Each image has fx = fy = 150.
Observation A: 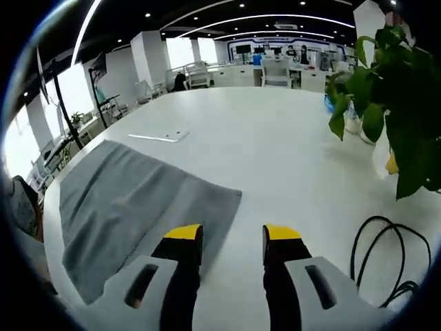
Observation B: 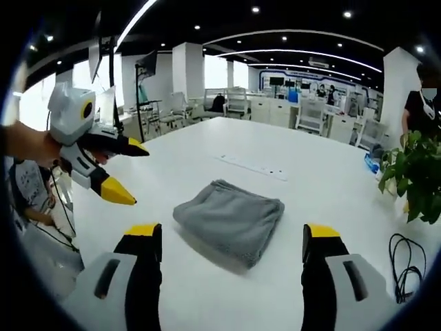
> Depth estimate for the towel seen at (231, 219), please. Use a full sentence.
Measured from the camera, the towel seen at (231, 219) is 26.1 centimetres away.
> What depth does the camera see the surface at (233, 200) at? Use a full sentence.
The z-distance from the camera to the surface at (233, 200) is 31.3 centimetres.
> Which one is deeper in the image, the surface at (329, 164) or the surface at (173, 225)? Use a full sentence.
As for the surface at (173, 225) and the surface at (329, 164), the farther away is the surface at (329, 164).
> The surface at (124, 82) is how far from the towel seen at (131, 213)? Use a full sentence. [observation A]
In the real scene, the towel seen at (131, 213) and the surface at (124, 82) are separated by 515.0 centimetres, point to point.
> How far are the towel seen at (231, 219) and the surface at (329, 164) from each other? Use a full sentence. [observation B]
A straight line from the towel seen at (231, 219) to the surface at (329, 164) would be 49.7 centimetres long.
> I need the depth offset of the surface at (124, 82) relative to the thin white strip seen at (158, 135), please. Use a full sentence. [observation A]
The depth gap between the thin white strip seen at (158, 135) and the farther surface at (124, 82) is 288.6 centimetres.
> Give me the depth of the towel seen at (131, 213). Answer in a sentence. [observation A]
The distance between the camera and the towel seen at (131, 213) comes out to 19.3 centimetres.
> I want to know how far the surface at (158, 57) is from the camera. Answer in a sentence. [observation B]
The distance between the camera and the surface at (158, 57) comes out to 362.1 centimetres.
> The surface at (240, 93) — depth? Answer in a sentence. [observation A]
The distance between the camera and the surface at (240, 93) comes out to 64.1 centimetres.
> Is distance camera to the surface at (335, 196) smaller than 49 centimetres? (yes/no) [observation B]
Yes
